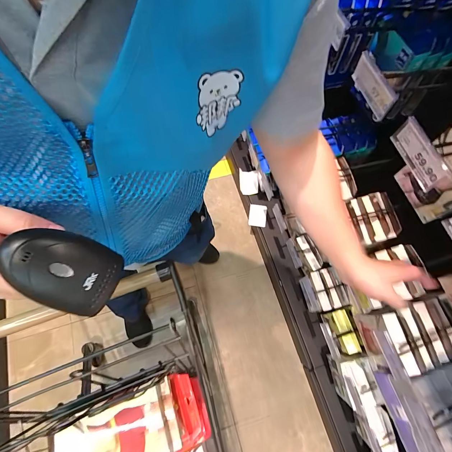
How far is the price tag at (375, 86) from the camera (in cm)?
42.5
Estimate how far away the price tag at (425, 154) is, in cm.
38.2
